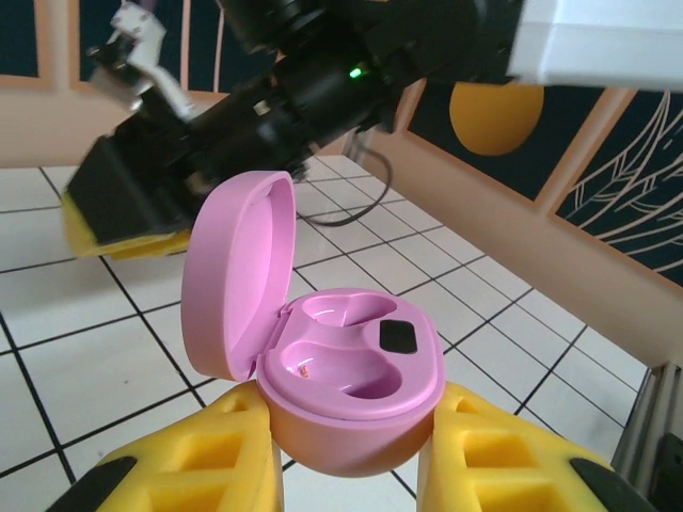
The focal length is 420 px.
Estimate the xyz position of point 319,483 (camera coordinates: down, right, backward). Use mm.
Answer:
(176, -15, -327)

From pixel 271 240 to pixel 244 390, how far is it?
0.157 ft

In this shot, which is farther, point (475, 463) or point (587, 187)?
point (587, 187)

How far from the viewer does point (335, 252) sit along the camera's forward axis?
61.2 centimetres

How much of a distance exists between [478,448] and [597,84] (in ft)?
0.747

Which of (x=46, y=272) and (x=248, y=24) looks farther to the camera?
(x=46, y=272)

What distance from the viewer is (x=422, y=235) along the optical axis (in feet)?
2.479

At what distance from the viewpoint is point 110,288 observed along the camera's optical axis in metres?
0.419

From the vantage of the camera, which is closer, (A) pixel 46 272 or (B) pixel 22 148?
(A) pixel 46 272

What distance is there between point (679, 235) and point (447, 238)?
1.148 ft

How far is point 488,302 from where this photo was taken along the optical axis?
0.640m

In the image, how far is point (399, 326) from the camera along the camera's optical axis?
101 millimetres

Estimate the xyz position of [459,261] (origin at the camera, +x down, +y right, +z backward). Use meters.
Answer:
(0.006, 0.205, -0.720)

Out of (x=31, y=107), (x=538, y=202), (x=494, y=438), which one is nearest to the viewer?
(x=494, y=438)

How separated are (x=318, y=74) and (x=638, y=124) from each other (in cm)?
64.2

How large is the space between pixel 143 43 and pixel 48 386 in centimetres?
26.0

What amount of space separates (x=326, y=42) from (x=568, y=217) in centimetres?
65.3

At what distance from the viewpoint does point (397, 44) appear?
0.657ft

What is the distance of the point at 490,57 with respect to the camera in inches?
8.22

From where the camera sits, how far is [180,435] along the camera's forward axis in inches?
2.69

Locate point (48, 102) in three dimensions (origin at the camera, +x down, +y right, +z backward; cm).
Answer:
(-19.4, -36.2, -52.0)

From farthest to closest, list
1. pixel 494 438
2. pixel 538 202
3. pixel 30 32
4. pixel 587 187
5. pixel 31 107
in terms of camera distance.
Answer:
pixel 538 202
pixel 587 187
pixel 31 107
pixel 30 32
pixel 494 438

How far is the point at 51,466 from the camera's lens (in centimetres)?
27.8
